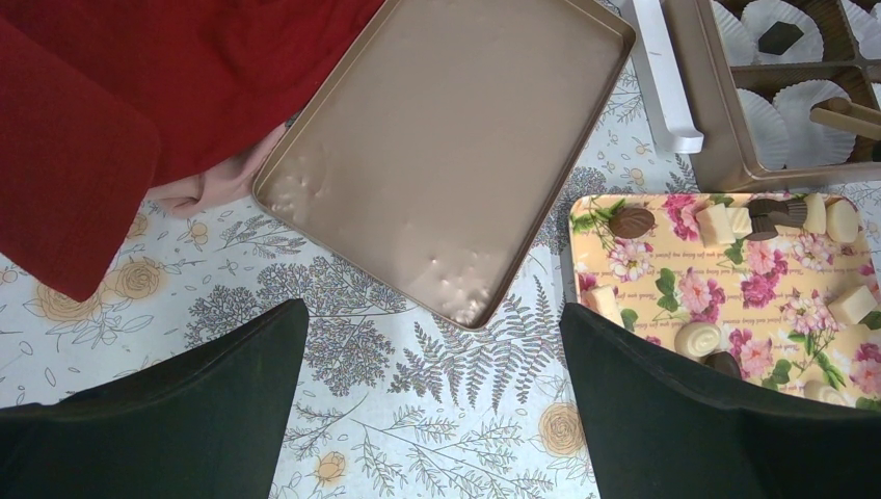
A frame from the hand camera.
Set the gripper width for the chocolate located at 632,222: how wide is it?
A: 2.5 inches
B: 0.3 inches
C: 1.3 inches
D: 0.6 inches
C
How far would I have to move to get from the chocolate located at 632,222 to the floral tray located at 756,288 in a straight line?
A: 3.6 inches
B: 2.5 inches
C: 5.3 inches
C
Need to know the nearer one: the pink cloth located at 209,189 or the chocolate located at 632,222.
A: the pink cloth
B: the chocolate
A
